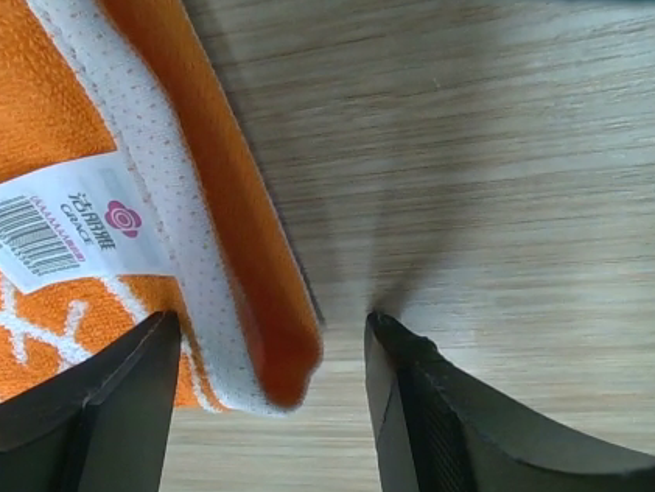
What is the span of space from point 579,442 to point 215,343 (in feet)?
0.280

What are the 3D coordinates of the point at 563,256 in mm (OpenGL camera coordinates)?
(50, -2, -133)

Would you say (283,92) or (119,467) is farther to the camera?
(283,92)

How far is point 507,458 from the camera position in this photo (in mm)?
63

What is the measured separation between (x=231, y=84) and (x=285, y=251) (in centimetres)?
3.8

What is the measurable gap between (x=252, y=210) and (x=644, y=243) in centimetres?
8.1

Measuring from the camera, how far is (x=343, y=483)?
0.204 metres

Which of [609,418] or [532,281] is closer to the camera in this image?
[532,281]

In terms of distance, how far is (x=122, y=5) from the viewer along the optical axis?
0.105 m

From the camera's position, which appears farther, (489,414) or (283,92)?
(283,92)

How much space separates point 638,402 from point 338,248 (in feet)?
0.287

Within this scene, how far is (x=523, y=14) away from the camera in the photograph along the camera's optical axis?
10.4 cm

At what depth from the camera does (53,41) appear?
0.107m

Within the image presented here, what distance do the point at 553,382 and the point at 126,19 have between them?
13.0 cm

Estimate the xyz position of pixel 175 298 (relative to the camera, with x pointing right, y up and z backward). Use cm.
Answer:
(-3.6, -1.2, -13.9)

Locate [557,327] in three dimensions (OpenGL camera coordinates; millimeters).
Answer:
(54, -19, -146)

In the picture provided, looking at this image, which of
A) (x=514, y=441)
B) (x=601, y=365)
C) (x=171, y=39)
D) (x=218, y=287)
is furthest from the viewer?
(x=601, y=365)

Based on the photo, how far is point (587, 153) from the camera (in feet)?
0.387

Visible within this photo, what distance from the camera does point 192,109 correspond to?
0.379 ft

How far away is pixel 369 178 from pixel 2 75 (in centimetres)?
7.5

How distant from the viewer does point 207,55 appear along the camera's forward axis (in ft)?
0.376

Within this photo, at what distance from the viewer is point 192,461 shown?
209 mm

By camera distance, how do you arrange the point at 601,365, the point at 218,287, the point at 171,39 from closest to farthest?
the point at 171,39 < the point at 218,287 < the point at 601,365
